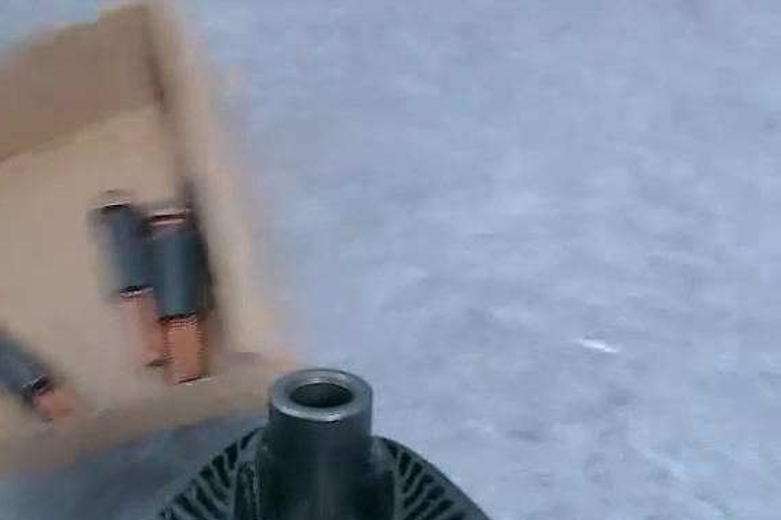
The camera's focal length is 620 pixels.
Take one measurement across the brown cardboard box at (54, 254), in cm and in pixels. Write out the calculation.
Actual size ≈ 15.6 cm
Edge pixels: (12, 49), (95, 446)
Size in the image = √((95 - 12)² + (446 - 49)²) = 406 px
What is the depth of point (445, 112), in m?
0.249
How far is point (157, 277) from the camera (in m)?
0.239
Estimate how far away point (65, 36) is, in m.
0.237
